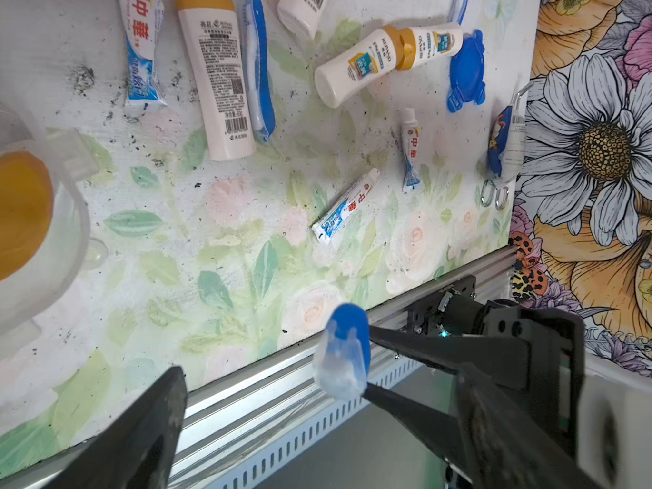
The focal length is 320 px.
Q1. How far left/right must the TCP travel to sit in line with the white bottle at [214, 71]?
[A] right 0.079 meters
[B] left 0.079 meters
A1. B

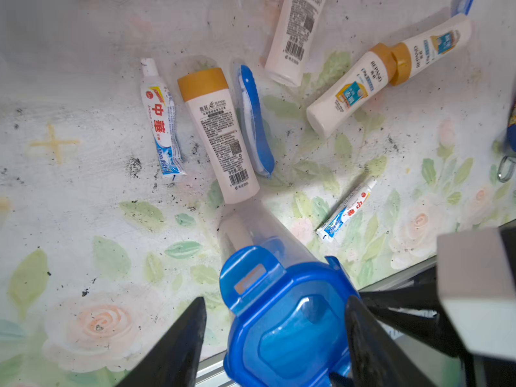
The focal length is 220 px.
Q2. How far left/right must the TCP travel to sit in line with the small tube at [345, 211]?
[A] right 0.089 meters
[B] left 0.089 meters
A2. A

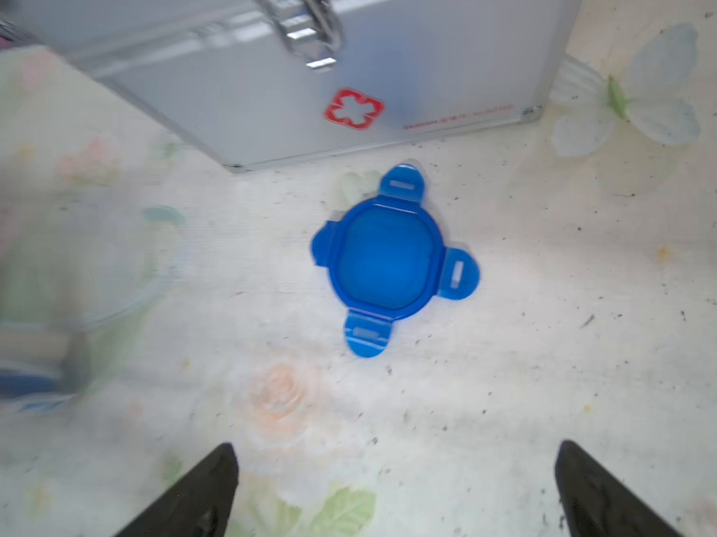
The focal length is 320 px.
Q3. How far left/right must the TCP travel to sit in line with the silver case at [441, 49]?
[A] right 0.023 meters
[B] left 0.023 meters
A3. A

